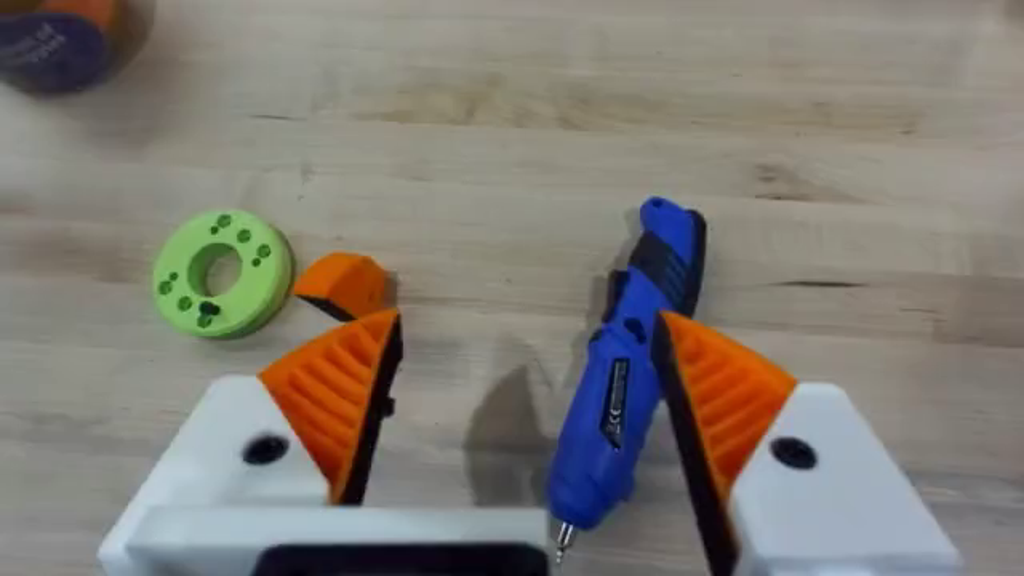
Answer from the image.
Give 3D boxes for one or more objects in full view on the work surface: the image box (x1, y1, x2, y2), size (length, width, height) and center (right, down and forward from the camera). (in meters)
- blue electric screwdriver: [547, 197, 706, 563], [0.204, 0.048, 0.070], [0.065, 0.044, 0.335] m
- orange plastic part: [294, 253, 387, 320], [0.039, 0.033, 0.073], [-0.099, 0.000, 0.357] m
- green plastic ring: [152, 211, 293, 339], [0.087, 0.082, 0.026], [-0.187, -0.008, 0.390] m

